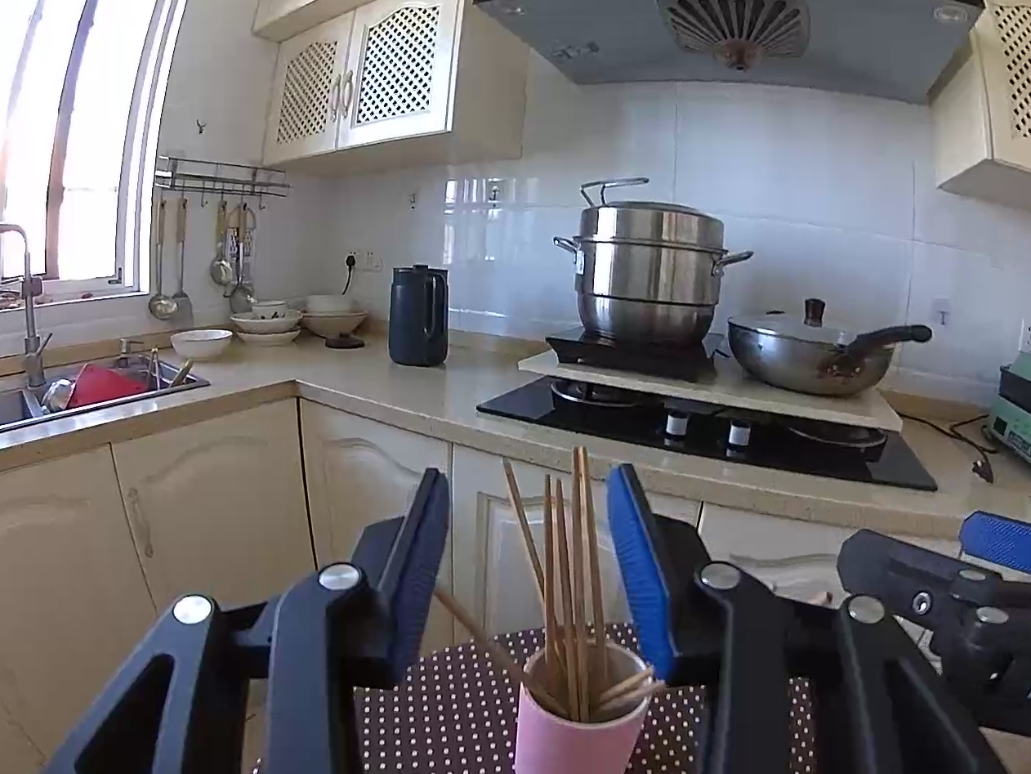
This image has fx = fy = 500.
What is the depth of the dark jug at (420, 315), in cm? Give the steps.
Actual size ~ 14.3 cm
Edges: (388, 315), (448, 315)
Size in the image = 448 - 388 = 60 px
Distance = focal length * actual size / size in the image = 500 * 14.3 / 60 = 119.2 cm
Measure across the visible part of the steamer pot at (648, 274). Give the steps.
Actual size ~ 33.4 cm
Edges: (554, 241), (718, 301)
Size in the image = sqrt((718 - 554)**2 + (301 - 241)**2) = 175 px
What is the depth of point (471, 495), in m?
0.810
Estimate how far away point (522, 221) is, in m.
1.340
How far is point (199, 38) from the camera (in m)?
1.038
